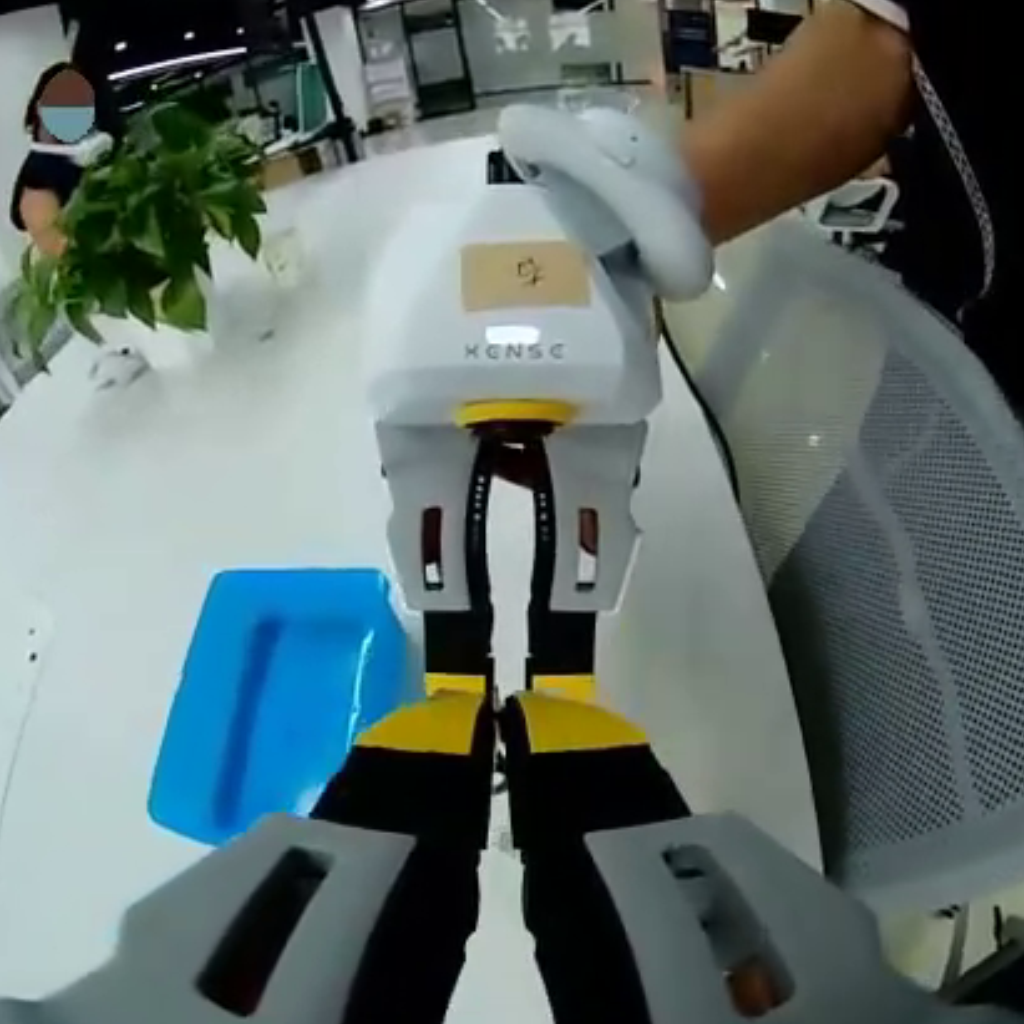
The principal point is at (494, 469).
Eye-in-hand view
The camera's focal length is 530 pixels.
<question>Please provide the camera-relative position of the tan label as an (x, y, z) triple in centimeters, using the convention x right, y down, z forward.</question>
<answer>(0.1, -3.6, 9.8)</answer>
